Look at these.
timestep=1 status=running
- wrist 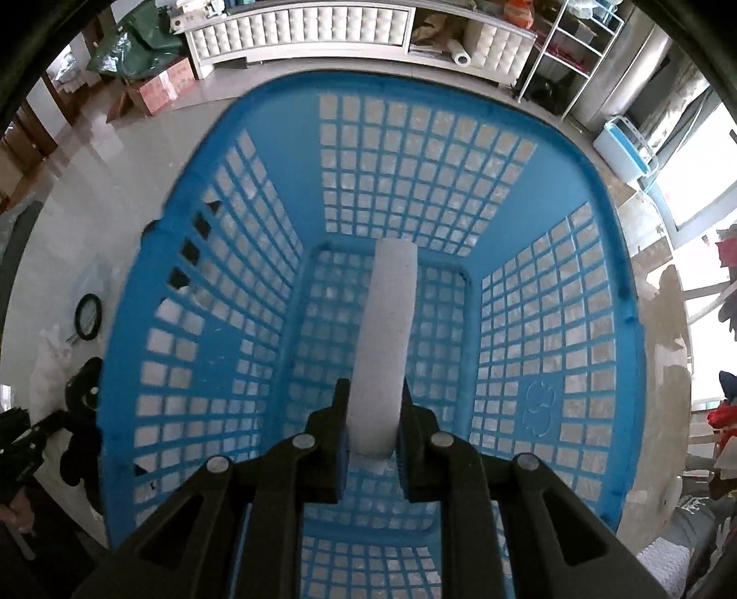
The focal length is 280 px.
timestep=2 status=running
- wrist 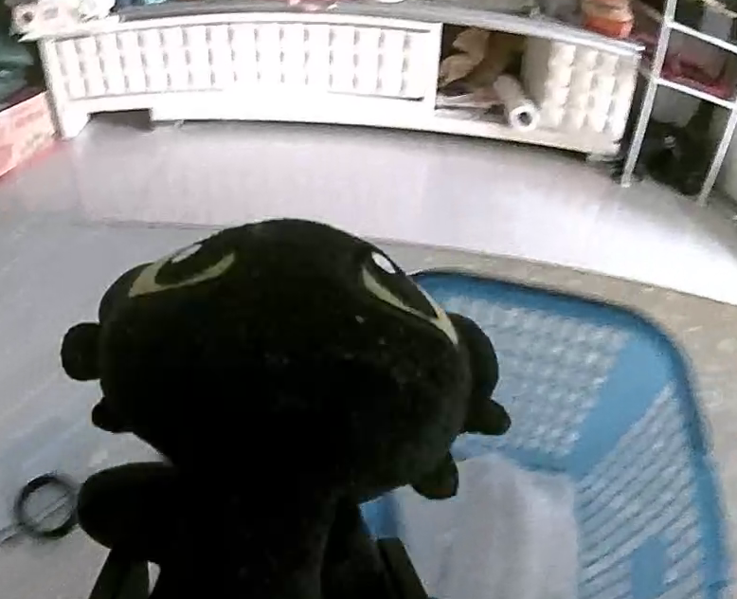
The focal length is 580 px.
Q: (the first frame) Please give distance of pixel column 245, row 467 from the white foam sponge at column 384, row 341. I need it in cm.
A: about 6.2 cm
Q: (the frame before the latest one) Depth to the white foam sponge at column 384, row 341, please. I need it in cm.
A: about 9.8 cm
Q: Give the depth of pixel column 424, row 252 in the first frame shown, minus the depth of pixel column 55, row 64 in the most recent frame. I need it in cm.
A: -120.4 cm
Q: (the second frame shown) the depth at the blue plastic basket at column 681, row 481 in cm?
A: about 23.4 cm
